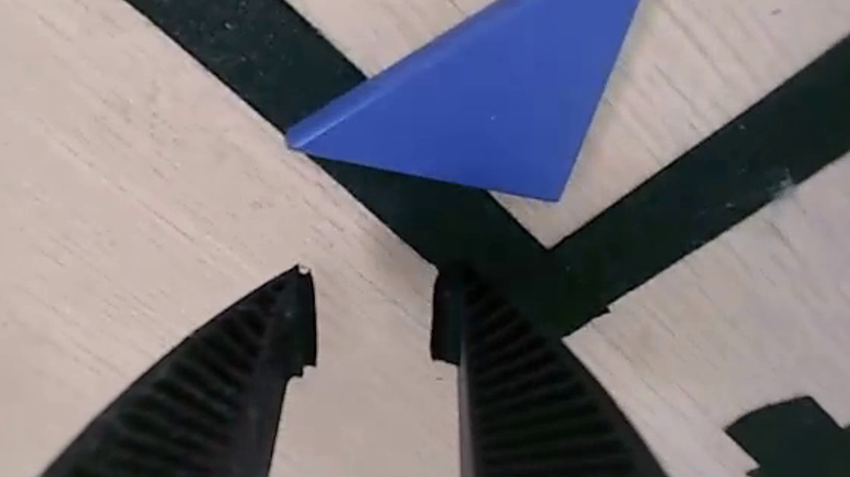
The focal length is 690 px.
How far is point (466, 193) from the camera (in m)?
0.128
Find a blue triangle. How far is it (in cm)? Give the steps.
Location: (490, 108)
Edges: (472, 16), (568, 173)
Apparent size = sqrt((568 - 472)^2 + (173 - 16)^2) = 184 px
True size ≈ 3.2 cm
Depth = focal length * true size / apparent size = 690 * 3.2 / 184 = 12.0 cm
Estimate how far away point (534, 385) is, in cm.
9.8
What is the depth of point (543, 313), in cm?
14.1
